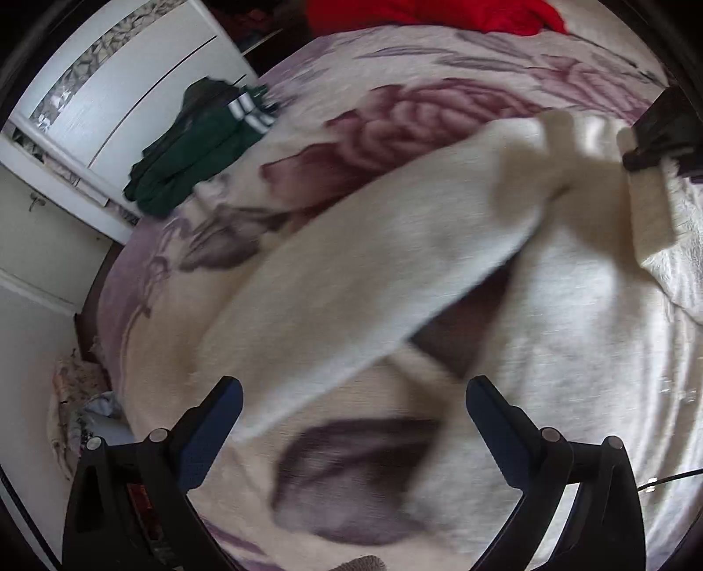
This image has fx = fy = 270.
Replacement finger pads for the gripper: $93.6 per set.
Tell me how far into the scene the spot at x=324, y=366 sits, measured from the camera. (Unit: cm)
about 18.5 cm
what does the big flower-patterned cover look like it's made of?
It looks like soft, plush fabric.
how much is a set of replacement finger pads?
$93.6 per set
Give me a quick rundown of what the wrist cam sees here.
A cream fuzzy garment with a long sleeve is spread out on a bed with a purple floral cover. A dark green folded item with white stripes sits near the bed's edge, and something bright red is at the top. Black gripper fingers show at the bottom, and another dark gripper-like part is at the upper right.
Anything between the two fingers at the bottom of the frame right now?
No, those fingers are open and don't appear to be gripping anything.
